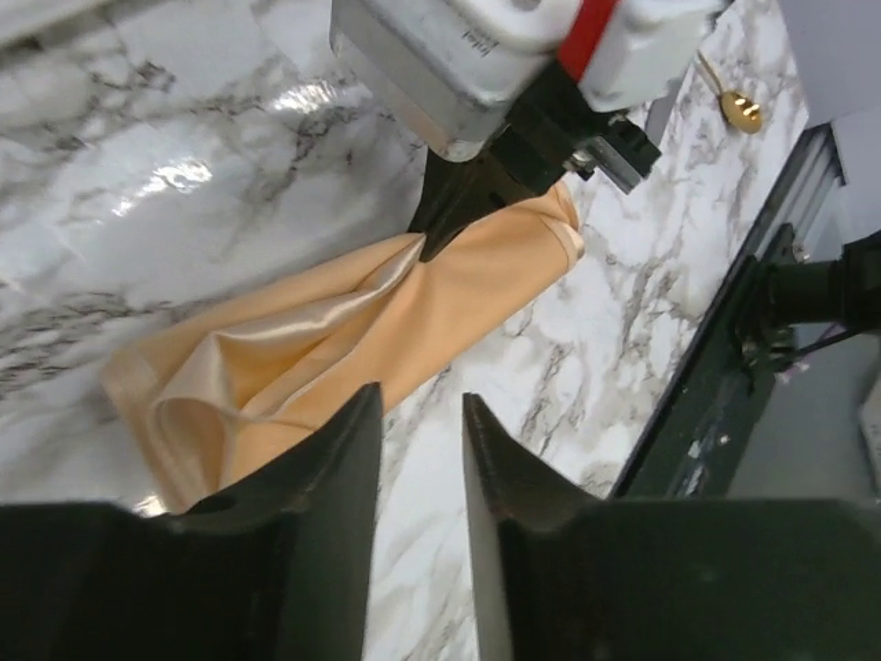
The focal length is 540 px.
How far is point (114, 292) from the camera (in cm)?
19.5
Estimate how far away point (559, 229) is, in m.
0.303
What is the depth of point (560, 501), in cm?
7.3
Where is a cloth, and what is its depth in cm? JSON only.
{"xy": [218, 393], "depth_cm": 17.6}
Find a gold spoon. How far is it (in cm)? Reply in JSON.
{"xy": [741, 110], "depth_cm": 51.8}
